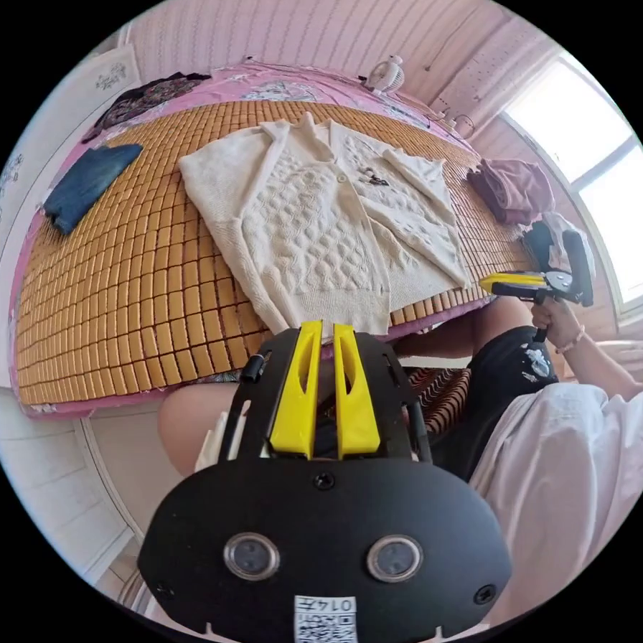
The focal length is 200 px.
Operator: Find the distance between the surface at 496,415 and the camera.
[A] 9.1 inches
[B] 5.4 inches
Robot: [A] 9.1 inches
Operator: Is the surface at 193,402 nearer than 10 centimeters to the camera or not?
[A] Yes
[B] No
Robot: [B] No
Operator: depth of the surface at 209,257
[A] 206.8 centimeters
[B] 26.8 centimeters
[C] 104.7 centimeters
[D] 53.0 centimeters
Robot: [B] 26.8 centimeters
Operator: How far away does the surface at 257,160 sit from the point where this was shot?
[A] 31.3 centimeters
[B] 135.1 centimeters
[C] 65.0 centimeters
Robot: [A] 31.3 centimeters
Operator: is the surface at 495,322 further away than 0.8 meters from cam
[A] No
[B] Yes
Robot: [A] No
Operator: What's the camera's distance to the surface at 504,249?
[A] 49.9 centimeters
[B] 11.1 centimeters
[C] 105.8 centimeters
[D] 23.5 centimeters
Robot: [A] 49.9 centimeters
